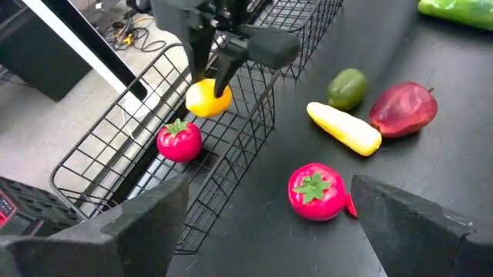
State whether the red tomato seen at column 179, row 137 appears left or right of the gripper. Hmm, left.
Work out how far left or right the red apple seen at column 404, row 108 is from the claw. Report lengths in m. 0.188 metres right to line up with the red apple seen at column 404, row 108.
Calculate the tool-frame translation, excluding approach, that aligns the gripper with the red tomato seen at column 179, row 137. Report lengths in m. To center the red tomato seen at column 179, row 137 on the tool axis, the gripper moves 0.119 metres left and 0.072 metres down.
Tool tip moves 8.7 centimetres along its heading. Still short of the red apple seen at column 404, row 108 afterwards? yep
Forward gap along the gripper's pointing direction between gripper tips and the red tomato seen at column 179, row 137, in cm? The red tomato seen at column 179, row 137 is 26.9 centimetres ahead.
